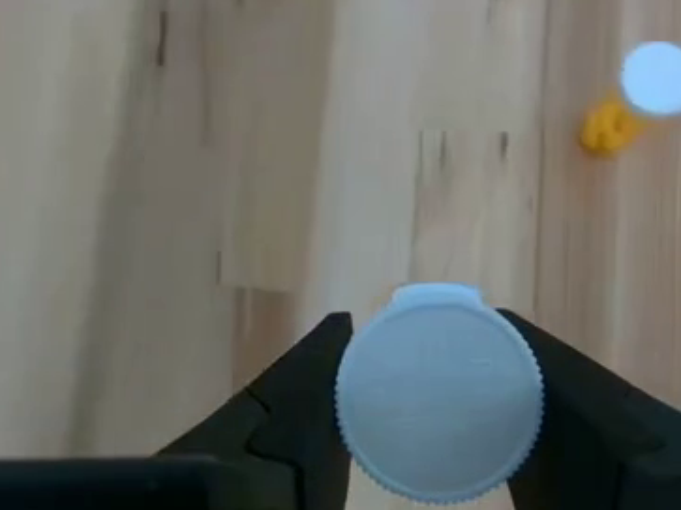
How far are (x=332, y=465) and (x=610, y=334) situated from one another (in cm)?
20.7

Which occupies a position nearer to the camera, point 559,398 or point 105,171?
point 559,398

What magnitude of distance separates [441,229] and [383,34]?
0.095 m

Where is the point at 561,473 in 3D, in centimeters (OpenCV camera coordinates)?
(2.6, 2.6, 7.2)

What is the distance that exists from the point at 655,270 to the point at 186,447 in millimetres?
243

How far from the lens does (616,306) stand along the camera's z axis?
254mm

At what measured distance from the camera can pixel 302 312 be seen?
0.265m

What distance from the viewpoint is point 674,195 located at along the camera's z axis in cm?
25.7

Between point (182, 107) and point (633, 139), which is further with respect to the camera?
point (182, 107)

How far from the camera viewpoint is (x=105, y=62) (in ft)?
0.943

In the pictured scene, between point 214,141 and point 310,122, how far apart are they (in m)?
0.045

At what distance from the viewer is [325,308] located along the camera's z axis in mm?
264

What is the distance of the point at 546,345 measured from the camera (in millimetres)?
89

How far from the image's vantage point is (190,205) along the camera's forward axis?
27.5 cm

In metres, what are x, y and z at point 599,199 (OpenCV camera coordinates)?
(0.113, -0.024, 0.260)

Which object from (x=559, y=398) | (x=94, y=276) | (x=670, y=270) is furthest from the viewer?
(x=94, y=276)

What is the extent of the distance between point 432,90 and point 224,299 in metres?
0.132

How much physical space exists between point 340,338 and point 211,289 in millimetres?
184

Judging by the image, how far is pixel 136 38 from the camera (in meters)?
0.288

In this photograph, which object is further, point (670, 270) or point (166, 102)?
point (166, 102)

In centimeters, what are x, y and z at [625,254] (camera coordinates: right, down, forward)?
(12.2, 0.0, 25.6)

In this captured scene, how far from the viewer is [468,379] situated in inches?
2.99

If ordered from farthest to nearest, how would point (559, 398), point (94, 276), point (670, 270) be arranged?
point (94, 276)
point (670, 270)
point (559, 398)
